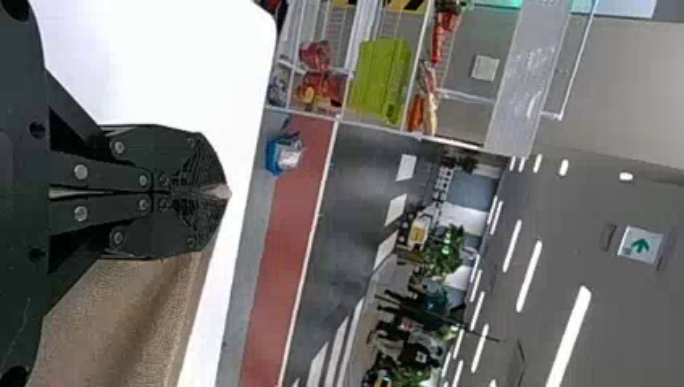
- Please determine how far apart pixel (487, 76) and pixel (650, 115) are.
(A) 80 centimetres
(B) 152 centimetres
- A
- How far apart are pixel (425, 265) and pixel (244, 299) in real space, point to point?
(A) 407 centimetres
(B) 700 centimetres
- B
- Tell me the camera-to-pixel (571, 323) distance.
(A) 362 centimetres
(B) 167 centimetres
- A
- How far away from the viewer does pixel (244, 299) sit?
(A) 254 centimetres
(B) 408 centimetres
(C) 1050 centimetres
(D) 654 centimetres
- A
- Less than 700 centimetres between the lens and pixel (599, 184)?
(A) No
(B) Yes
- B
